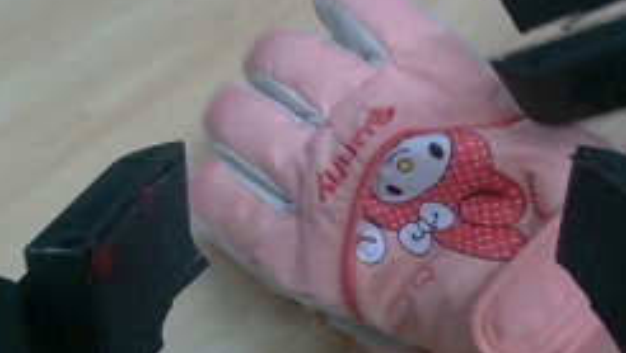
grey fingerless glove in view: No
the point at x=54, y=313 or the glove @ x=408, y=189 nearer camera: The point at x=54, y=313
